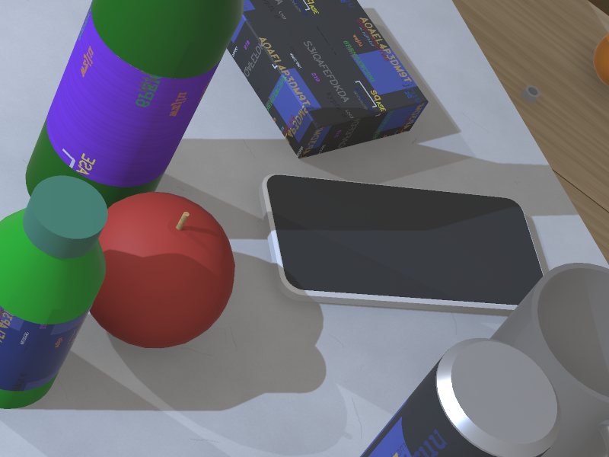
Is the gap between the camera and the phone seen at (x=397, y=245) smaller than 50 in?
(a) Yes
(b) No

a

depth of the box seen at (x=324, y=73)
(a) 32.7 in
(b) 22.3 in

a

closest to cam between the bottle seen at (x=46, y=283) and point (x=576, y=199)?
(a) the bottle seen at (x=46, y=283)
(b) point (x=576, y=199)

a

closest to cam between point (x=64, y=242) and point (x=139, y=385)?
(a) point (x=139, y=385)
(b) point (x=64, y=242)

b

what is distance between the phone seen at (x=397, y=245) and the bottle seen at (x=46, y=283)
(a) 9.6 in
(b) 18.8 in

a

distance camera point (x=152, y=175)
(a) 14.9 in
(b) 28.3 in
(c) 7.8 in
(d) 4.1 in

b

